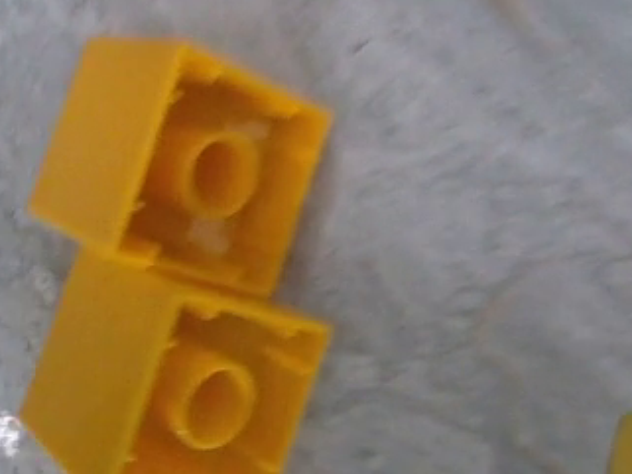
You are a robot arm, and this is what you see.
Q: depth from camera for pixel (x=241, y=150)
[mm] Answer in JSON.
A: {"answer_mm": 115}
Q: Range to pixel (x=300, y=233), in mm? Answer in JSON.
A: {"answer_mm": 133}
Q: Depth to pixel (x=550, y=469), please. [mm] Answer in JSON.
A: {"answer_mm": 131}
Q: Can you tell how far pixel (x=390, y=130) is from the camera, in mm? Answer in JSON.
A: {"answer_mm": 132}
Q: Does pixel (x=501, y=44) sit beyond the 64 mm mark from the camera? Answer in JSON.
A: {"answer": true}
